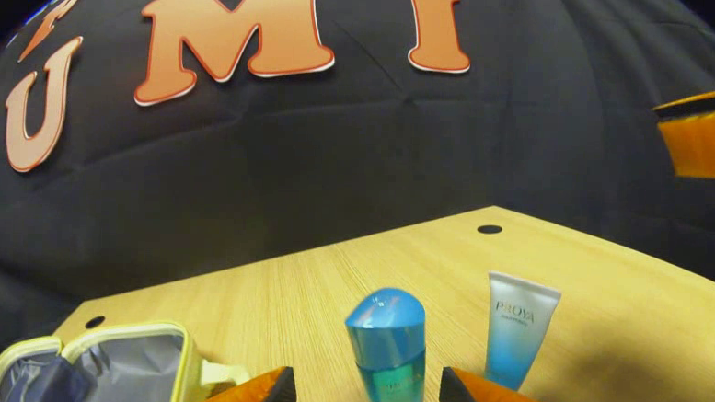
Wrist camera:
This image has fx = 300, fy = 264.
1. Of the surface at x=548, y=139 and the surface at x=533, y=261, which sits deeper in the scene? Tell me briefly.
The surface at x=548, y=139 sits farther back.
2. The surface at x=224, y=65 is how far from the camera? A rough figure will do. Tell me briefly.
It's roughly 46 cm from the lens.
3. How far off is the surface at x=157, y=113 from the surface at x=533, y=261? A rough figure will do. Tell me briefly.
roughly 73 cm
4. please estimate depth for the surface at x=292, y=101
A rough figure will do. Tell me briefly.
It's about 52 cm away.
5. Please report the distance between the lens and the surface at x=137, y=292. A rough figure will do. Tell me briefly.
Looks like 50 cm.
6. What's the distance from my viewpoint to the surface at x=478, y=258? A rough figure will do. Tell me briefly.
Roughly 45 cm.
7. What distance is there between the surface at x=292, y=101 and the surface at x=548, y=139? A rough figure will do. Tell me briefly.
About 62 cm, straight-line.
